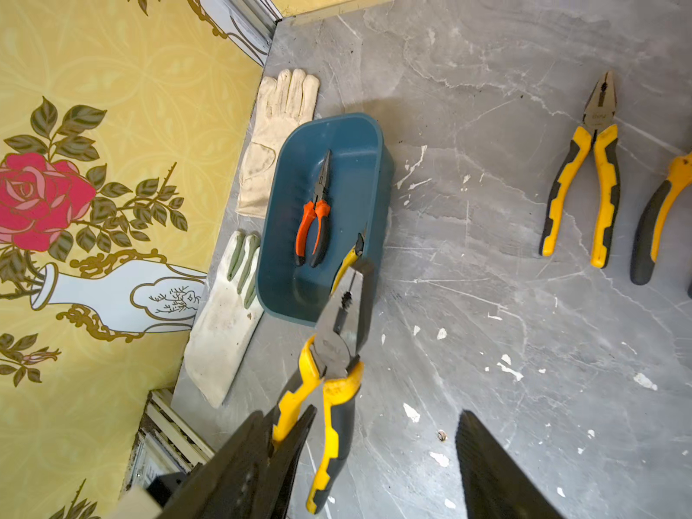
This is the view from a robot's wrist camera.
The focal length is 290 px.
When the yellow-handled pliers seen at x=595, y=134 is spotted before the orange-handled pliers seen at x=316, y=209 during a straight side-to-side glance across the photo, toward which side, right or left, is the glance moving?
left
If the orange-handled pliers seen at x=316, y=209 were removed, would the number of items to the left of the gripper, from the camera's view, go down?
yes
For a person standing where the camera is and facing the same way, which hand, right or left, is nearer to the yellow-handled pliers seen at x=595, y=134?
right
Assuming they are the same real size, which would fill less of this camera's frame, the yellow-handled pliers seen at x=595, y=134 or the orange-handled pliers seen at x=316, y=209?
the orange-handled pliers
Making a collage where they overlap and the real depth order is kept, which of the yellow-handled pliers seen at x=595, y=134 or the orange-handled pliers seen at x=316, y=209 goes in front?
the yellow-handled pliers
